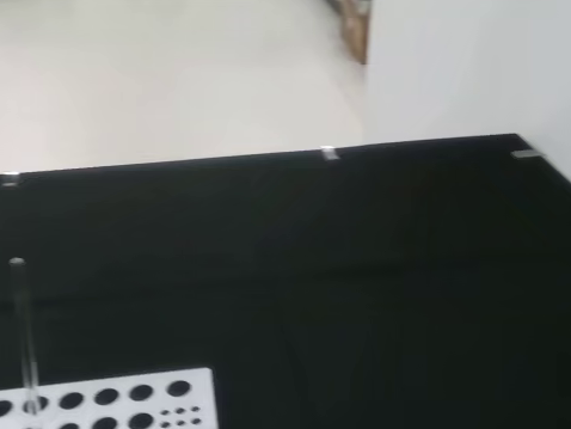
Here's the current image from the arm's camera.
How much farther into the scene does the point at (390, 121) lie than the point at (570, 38), in inches? The camera's distance to the point at (390, 121) is greater than its distance to the point at (570, 38) by 30.3 inches.
Roughly how far is the point at (390, 121) from the point at (282, 49) in the actual scene, in inches? The actual distance between the point at (390, 121) and the point at (282, 49) is close to 64.9 inches.
Quick one: depth of the point at (62, 67), in inches? The depth of the point at (62, 67) is 124.8 inches.
Compare the depth of the point at (282, 49) and the point at (324, 276); which is closer to the camera? Of the point at (324, 276) and the point at (282, 49), the one nearer the lens is the point at (324, 276).
Please tell me whether the point at (562, 328) or the point at (487, 187) is farther from the camera. Of the pair the point at (562, 328) and the point at (487, 187), the one farther out is the point at (487, 187).
Length of the straight line joining the point at (562, 328) and the point at (62, 67), in inches? Going straight from the point at (562, 328) to the point at (62, 67) covers 109.1 inches.
